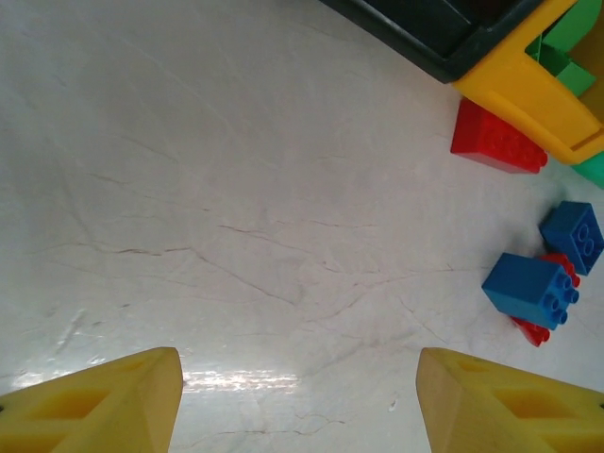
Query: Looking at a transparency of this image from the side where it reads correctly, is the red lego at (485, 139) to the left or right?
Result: Right
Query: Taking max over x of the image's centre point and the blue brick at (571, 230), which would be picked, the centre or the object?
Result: The object
